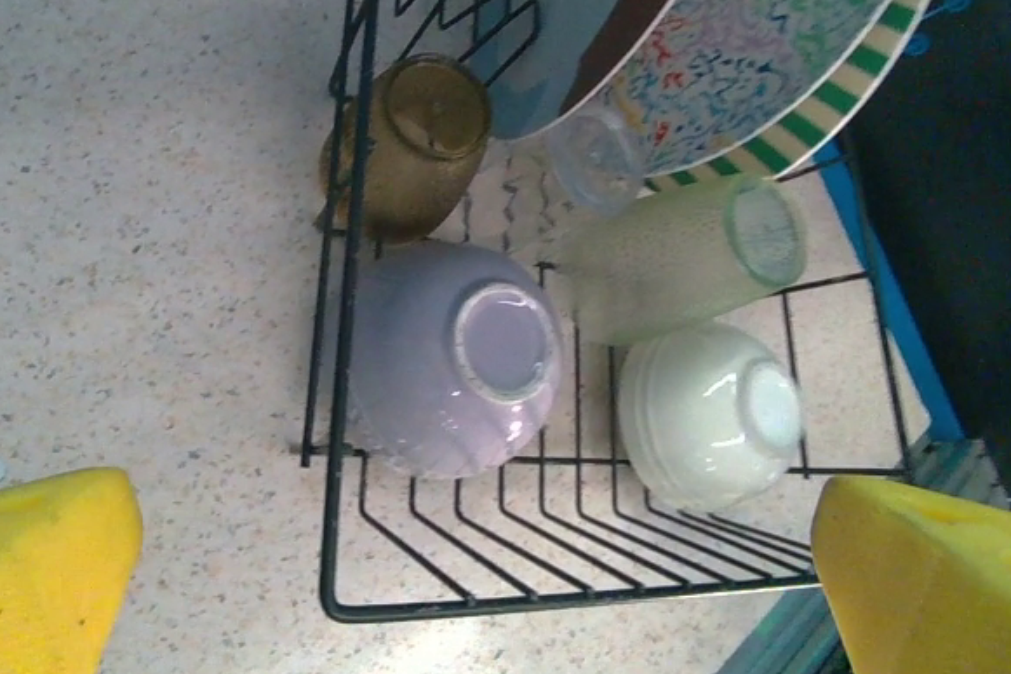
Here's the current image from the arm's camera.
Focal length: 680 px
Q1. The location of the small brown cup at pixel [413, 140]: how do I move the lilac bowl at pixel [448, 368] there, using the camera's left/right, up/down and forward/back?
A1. Left by 1.4 centimeters, up by 9.4 centimeters, back by 0.6 centimeters.

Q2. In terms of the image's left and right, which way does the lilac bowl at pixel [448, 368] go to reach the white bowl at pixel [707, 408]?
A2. Right.

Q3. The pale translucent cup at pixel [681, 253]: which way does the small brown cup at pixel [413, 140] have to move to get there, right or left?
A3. Right.

